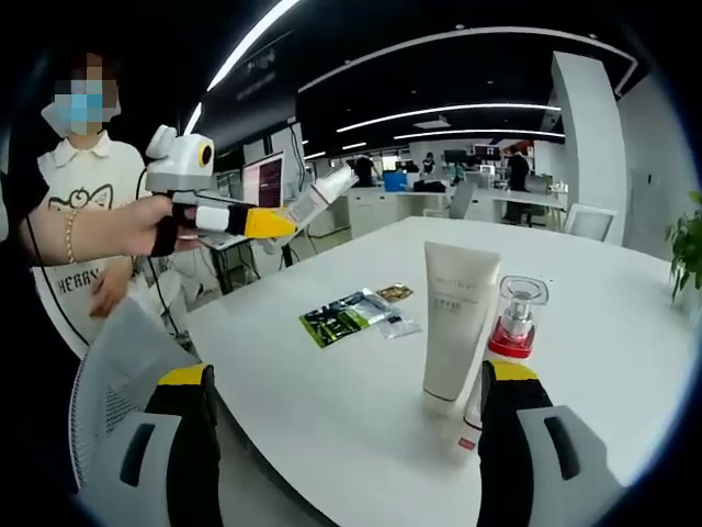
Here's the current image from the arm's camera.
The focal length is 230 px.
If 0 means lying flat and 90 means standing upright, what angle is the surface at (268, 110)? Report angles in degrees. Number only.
87

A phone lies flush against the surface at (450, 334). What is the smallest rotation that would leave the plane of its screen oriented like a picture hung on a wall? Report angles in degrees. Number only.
5

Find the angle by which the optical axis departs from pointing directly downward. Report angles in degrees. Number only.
69

